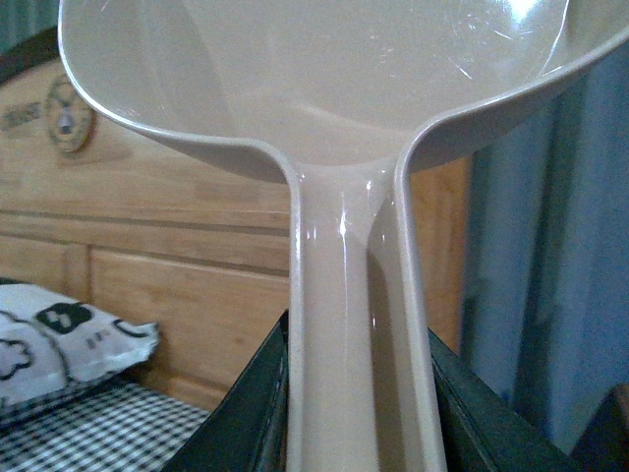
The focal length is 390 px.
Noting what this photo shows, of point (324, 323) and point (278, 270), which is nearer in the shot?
point (324, 323)

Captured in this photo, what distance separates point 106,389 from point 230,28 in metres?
0.688

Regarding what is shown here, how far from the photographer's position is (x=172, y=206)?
66.8cm

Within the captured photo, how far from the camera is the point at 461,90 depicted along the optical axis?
0.544 ft

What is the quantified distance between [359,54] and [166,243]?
0.575 metres

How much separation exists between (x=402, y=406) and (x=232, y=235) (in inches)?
22.06

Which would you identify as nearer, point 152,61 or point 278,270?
point 152,61

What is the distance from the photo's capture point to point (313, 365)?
0.083m

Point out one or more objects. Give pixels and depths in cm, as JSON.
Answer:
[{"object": "dustpan", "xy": [324, 79], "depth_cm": 18.6}]

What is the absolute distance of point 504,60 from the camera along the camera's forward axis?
16.3 centimetres

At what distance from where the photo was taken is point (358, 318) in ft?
0.305

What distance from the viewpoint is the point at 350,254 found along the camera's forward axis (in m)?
0.100

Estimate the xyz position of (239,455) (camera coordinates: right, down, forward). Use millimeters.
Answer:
(-12, 33, 61)

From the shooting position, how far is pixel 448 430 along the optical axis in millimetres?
73

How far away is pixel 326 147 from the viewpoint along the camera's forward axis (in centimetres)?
17.4

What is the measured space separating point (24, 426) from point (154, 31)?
0.588 m

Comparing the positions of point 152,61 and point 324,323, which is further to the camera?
point 152,61

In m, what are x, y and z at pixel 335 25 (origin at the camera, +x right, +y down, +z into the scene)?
(0.011, -0.104, 0.188)
